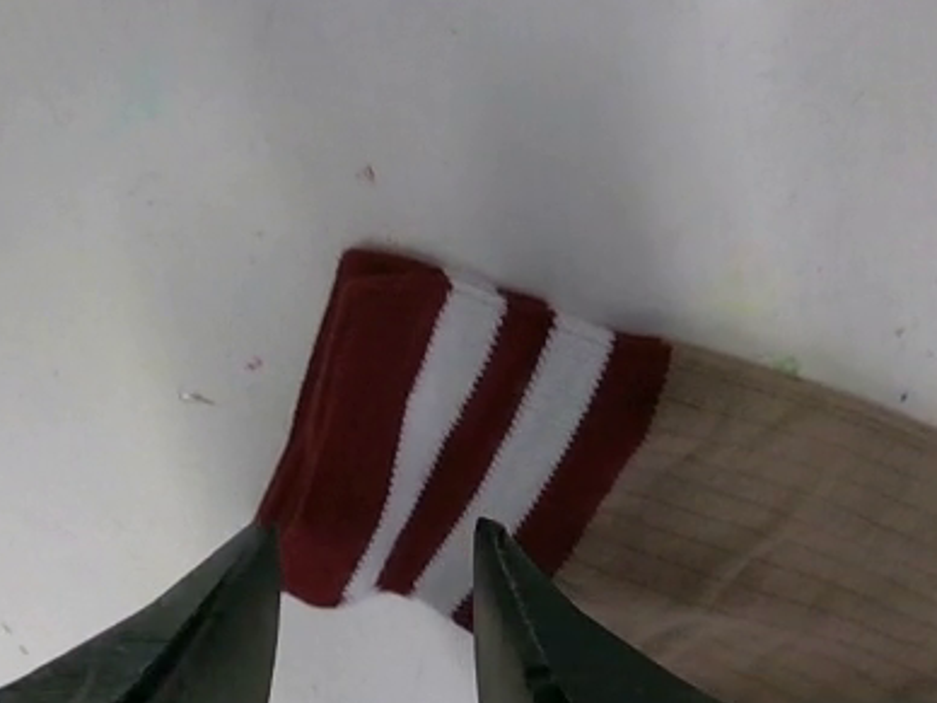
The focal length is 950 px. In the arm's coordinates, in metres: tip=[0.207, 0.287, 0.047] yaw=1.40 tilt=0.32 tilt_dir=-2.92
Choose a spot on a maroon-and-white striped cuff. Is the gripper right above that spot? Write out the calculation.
Maroon-and-white striped cuff: pixel (460, 402)
Where the gripper would land: (400, 437)
Error right in the image ≈ 0.011 m
Error up in the image ≈ 0.008 m
Image right, in the arm's axes = (cos(yaw), sin(yaw)) = (cos(1.40), sin(1.40)) = (0.170, 0.985)
Image up, in the arm's axes = (-sin(yaw), cos(yaw)) = (-0.985, 0.170)
Move = error right × image right + error up × image up = 0.011 × (0.170, 0.985) + 0.008 × (-0.985, 0.170) = (-0.006, 0.012) m
Goal = tip + move = (0.207, 0.287) + (-0.006, 0.012) = (0.201, 0.299) m
Distance to move = √((-0.006)² + 0.012²) = 0.013 m
Lined up (within 0.02 m)? 0.013 < 0.02, so yes
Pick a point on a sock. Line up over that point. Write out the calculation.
Sock: pixel (802, 547)
Where the gripper would land: (400, 437)
Error right in the image ≈ 0.076 m
Error up in the image ≈ -0.019 m
Image right, in the arm's axes = (cos(yaw), sin(yaw)) = (cos(1.40), sin(1.40)) = (0.170, 0.985)
Image up, in the arm's axes = (-sin(yaw), cos(yaw)) = (-0.985, 0.170)
Move = error right × image right + error up × image up = 0.076 × (0.170, 0.985) + (-0.019) × (-0.985, 0.170) = (0.032, 0.072) m
Goal = tip + move = (0.207, 0.287) + (0.032, 0.072) = (0.239, 0.359) m
Distance to move = √(0.032² + 0.072²) = 0.079 m
Lined up before the move (within 0.02 m)? 0.079 ≥ 0.02, so no
